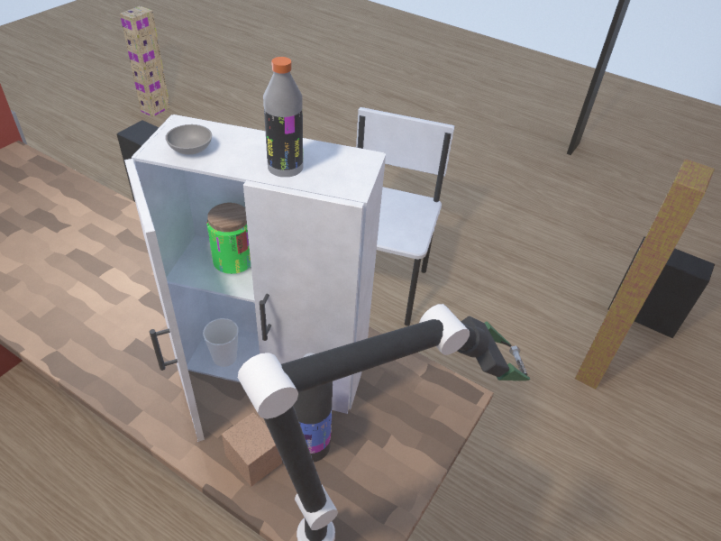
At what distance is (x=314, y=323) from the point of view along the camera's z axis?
122.5cm

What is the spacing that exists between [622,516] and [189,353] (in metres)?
1.74

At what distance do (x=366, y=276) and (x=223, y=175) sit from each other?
1.130 ft

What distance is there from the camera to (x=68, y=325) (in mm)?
1569

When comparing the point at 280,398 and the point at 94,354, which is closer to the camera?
the point at 280,398

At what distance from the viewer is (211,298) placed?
1.52 meters

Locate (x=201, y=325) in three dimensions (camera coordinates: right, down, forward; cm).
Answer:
(-40.2, 13.8, 153.0)

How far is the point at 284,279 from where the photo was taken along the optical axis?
1.16 metres

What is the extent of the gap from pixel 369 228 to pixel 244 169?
0.24 metres

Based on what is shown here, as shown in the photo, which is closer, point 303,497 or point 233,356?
point 303,497

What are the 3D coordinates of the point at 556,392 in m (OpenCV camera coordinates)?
(0.854, 0.532, 2.634)

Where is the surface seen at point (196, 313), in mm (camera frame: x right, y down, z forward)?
(-402, 105, 1479)

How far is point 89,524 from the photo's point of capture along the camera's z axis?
6.957ft

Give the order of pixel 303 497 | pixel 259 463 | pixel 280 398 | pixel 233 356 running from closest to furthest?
pixel 280 398
pixel 303 497
pixel 259 463
pixel 233 356

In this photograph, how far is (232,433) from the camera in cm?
126.9

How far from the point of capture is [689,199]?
195.3 centimetres

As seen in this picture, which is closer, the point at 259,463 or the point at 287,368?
the point at 287,368

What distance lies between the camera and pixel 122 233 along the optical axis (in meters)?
1.84

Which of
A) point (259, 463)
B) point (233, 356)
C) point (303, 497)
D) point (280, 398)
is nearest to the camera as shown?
point (280, 398)

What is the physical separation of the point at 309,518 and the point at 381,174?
63.3 cm

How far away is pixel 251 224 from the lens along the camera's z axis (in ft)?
3.55

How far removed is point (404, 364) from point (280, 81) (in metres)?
0.83

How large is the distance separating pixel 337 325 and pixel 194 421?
38.2 cm
